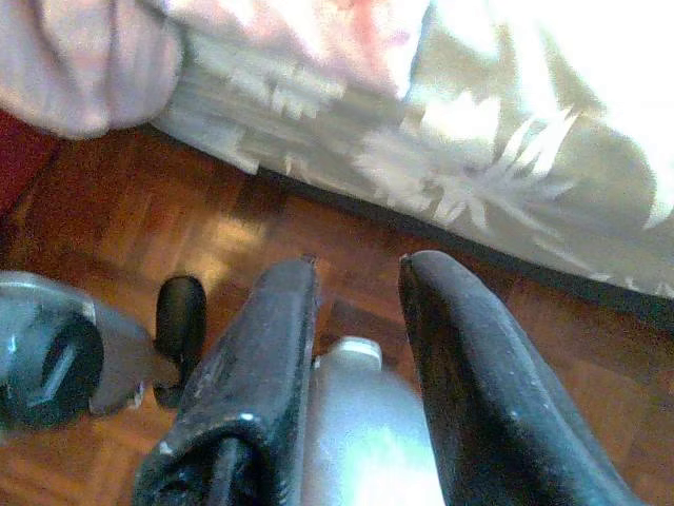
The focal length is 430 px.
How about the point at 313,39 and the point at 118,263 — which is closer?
the point at 313,39

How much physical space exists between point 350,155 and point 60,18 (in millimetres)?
237

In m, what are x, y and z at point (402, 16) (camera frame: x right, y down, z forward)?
(0.042, -0.139, 0.251)

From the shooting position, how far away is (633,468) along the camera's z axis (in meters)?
0.681

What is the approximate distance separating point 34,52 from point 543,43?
340 millimetres

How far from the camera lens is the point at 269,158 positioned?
48.5 centimetres

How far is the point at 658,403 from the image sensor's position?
0.684 meters

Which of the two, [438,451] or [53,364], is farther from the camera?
[53,364]

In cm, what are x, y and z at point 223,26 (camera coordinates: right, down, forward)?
(-7.5, -15.0, 28.6)

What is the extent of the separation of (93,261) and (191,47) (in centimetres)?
48.8

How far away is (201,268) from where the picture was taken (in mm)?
681

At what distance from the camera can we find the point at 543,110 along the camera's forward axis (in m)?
0.283

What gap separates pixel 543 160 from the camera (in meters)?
0.305

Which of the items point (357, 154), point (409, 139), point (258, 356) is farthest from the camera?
point (357, 154)

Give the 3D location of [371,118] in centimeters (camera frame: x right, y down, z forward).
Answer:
(3.0, -10.2, 33.2)

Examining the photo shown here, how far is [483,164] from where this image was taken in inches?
12.95

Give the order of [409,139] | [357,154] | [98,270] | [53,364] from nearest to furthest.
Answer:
1. [53,364]
2. [409,139]
3. [357,154]
4. [98,270]

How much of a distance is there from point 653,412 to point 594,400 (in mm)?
96

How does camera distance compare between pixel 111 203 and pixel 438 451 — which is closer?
pixel 438 451

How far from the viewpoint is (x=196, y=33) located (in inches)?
11.95

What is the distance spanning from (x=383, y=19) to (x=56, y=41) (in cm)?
22.2

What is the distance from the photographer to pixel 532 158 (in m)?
0.307

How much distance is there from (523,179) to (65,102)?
36.1 centimetres
